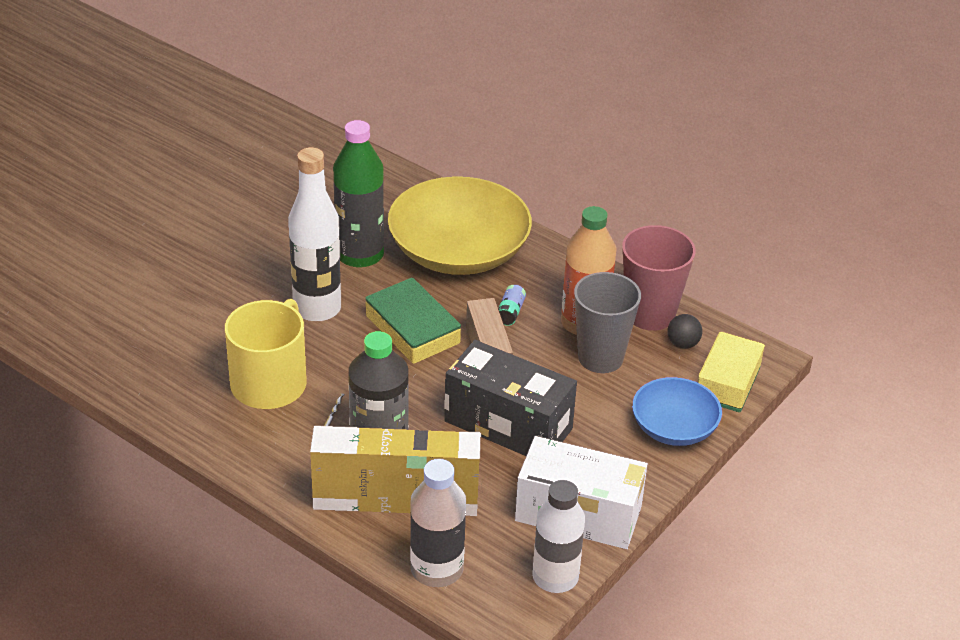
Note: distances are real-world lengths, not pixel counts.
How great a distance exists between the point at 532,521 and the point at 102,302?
2.092 feet

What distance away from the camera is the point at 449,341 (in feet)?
6.685

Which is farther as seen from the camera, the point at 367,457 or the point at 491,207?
the point at 491,207

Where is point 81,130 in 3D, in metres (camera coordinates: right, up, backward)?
(-0.563, 0.268, -2.367)

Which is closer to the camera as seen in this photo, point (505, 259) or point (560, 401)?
point (560, 401)

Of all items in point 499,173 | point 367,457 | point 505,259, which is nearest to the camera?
point 367,457

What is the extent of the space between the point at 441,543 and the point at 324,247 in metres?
0.450

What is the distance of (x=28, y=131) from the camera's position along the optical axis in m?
2.361

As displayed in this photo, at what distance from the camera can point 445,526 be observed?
67.07 inches

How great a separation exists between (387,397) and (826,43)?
2310 mm

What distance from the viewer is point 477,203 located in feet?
7.317

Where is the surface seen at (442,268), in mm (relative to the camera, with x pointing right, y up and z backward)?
(-47, 65, -2101)

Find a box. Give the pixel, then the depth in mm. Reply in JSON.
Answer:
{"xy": [508, 398], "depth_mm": 1871}

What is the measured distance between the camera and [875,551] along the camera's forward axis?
8.838 ft

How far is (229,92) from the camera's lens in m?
2.450

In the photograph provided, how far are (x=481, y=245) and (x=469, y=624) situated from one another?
621 millimetres

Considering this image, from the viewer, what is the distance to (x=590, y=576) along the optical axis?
1.783 meters

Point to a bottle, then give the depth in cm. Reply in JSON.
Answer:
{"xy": [359, 198], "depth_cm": 208.5}

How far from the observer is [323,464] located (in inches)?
70.62
